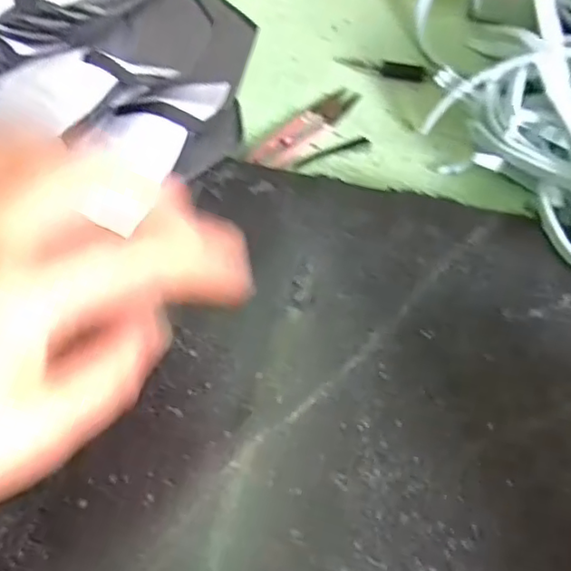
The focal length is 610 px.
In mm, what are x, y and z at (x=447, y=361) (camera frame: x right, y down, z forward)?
(81, 38, 302)

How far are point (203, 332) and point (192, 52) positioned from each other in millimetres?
227

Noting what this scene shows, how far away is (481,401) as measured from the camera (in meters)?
0.294

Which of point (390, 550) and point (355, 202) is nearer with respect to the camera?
point (390, 550)

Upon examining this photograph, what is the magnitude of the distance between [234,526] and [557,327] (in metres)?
0.187

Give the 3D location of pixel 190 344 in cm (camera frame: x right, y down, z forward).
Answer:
(-4.9, 3.0, 31.1)

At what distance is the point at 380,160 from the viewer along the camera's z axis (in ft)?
1.292

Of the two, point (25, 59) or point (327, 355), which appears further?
point (25, 59)

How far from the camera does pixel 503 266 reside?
323mm

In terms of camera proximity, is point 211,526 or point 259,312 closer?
point 211,526

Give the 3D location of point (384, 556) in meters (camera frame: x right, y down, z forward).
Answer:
(0.043, 0.118, 0.264)

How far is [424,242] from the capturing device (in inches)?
13.17

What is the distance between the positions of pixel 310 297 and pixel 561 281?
0.133 m

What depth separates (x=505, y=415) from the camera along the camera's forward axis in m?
0.291

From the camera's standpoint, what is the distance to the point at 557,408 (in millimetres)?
292

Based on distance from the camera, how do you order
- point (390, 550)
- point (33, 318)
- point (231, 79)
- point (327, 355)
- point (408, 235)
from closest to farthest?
1. point (33, 318)
2. point (390, 550)
3. point (327, 355)
4. point (408, 235)
5. point (231, 79)

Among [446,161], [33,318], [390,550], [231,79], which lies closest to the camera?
[33,318]

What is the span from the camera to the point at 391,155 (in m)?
0.395

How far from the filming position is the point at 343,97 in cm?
41.9

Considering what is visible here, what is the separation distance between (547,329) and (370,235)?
0.343 feet

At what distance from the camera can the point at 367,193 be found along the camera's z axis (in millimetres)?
353

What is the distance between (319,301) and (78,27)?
256 millimetres

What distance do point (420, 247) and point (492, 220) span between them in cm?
4.4
